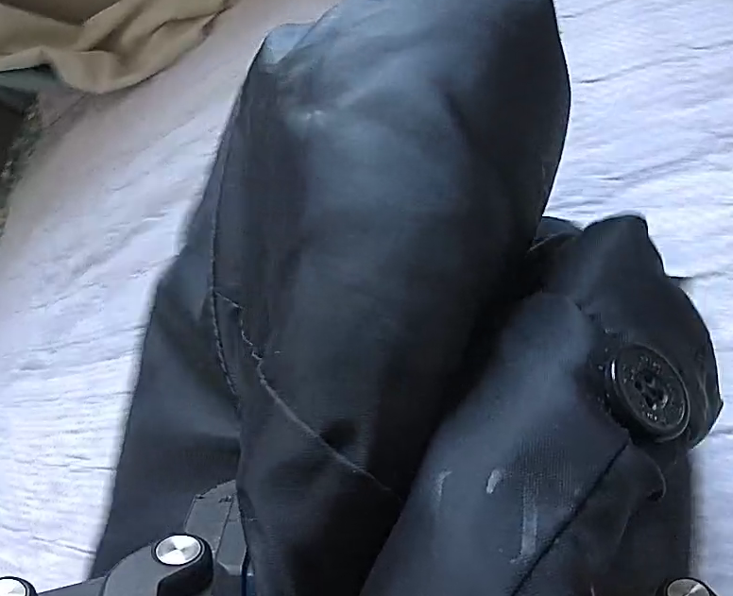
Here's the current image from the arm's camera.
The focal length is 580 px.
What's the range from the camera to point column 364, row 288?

It's about 91 mm away.

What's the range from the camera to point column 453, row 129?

It's about 99 mm away.

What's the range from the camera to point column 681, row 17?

It's about 297 mm away.

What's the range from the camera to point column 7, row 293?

It's about 785 mm away.

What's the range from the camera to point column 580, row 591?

It's about 67 mm away.

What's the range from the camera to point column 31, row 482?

It's about 481 mm away.

